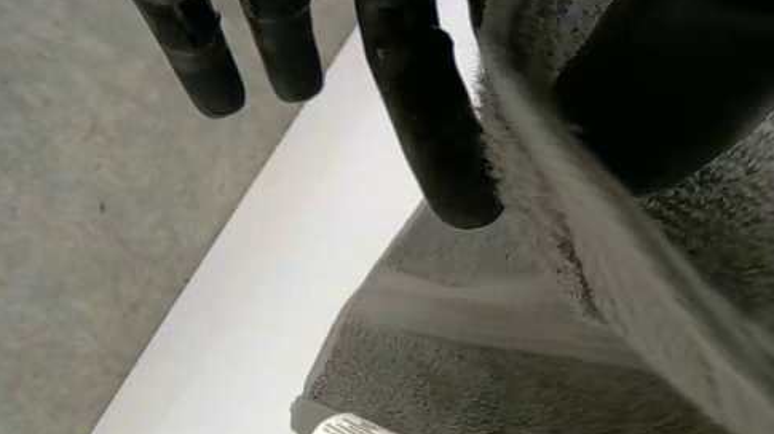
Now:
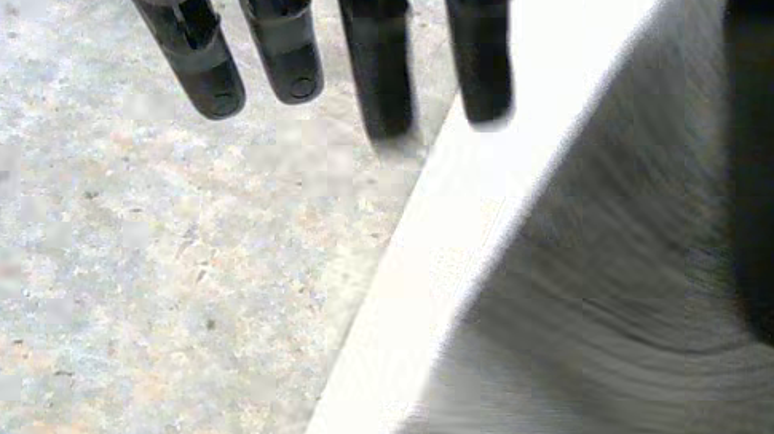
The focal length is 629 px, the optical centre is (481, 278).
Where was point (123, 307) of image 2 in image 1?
[27, 181]
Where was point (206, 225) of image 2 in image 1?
[107, 125]
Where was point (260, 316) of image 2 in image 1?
[146, 207]
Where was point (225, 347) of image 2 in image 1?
[113, 227]
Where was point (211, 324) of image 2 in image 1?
[102, 207]
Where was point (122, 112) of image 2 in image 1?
[40, 13]
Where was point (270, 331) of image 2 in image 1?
[153, 220]
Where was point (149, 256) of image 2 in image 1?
[54, 142]
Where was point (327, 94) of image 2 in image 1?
hidden
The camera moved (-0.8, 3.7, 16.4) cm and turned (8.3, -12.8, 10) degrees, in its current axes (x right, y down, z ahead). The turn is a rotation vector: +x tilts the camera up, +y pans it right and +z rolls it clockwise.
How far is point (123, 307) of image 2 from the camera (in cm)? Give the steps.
Same point in image 1: (27, 181)
Lens distortion: small
Corrected for the turn = (27, 181) rotated by (-8.3, 12.8, -10) degrees = (213, 338)
Shift in x = 213 − 123 = 90 px
Pixels from centre = 213 − 481 = -268 px
Depth = (focal length × move right − pixels from centre × move ahead) / shift = (629 × (-0.8) − (-268) × 16.4) / 90 = (-503.2 − (-4395.2)) / 90 = 3892 / 90 = 43.2 cm
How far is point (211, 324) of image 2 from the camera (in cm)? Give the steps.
Same point in image 1: (102, 207)
Lens distortion: small
Corrected for the turn = (102, 207) rotated by (-8.3, 12.8, -10) degrees = (274, 350)
Shift in x = 274 − 211 = 63 px
Pixels from centre = 274 − 481 = -207 px
Depth = (focal length × move right − pixels from centre × move ahead) / shift = (629 × (-0.8) − (-207) × 16.4) / 63 = (-503.2 − (-3394.8)) / 63 = 2891.6 / 63 = 45.9 cm
